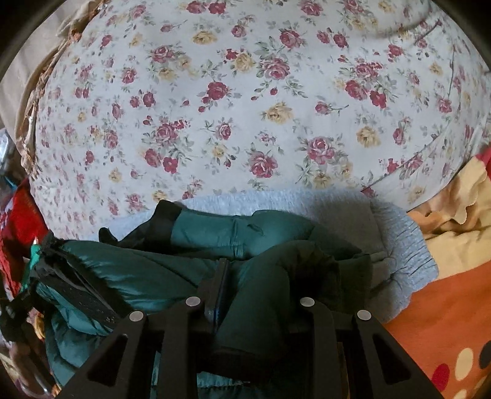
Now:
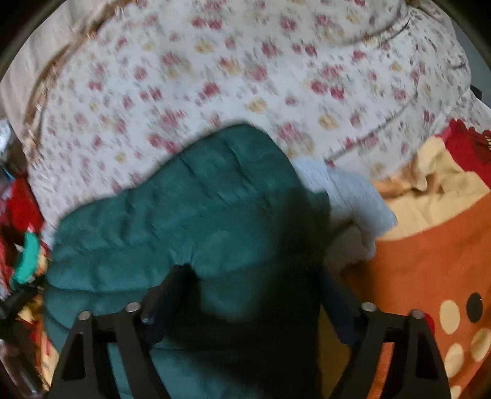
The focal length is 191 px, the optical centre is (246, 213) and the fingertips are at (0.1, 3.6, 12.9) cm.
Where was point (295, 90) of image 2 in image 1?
[326, 91]
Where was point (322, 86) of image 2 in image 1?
[358, 87]
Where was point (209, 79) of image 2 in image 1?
[214, 77]
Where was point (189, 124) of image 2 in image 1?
[192, 137]
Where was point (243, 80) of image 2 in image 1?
[258, 78]
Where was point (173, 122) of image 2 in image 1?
[172, 135]
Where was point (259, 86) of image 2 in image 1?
[280, 86]
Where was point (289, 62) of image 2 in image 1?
[316, 54]
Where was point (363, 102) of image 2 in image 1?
[407, 112]
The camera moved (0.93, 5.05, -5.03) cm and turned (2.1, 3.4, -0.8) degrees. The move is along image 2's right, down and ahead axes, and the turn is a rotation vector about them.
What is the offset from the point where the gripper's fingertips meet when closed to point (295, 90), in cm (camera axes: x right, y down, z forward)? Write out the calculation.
Match in image 1: (326, 91)
Lens distortion: too large to triangulate
Depth by eye ≈ 21.2 cm
Right of the camera ≈ 6.7 cm
Down from the camera ≈ -16.8 cm
Offset = (right, down, depth) - fingertips = (6.7, -16.8, 21.2) - (0.1, 3.6, 12.9) = (6.6, -20.4, 8.3) cm
If I closed now, would that point be between the fingertips? no
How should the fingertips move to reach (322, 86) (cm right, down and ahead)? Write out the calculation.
Match in image 1: (358, 87)
Lens distortion: too large to triangulate
Depth by eye ≈ 20.3 cm
Right of the camera ≈ 10.4 cm
Down from the camera ≈ -17.5 cm
Offset = (right, down, depth) - fingertips = (10.4, -17.5, 20.3) - (0.1, 3.6, 12.9) = (10.3, -21.1, 7.4) cm
If I closed now, would that point be between the fingertips? no
